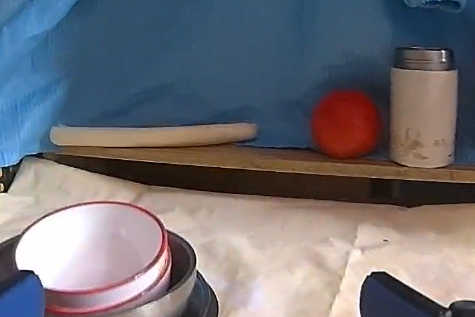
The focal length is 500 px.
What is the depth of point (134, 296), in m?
0.246
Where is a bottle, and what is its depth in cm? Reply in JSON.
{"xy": [423, 85], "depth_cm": 42.2}
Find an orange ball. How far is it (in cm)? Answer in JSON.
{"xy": [346, 121], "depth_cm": 47.2}
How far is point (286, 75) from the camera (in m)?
0.547
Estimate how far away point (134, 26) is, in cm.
58.6
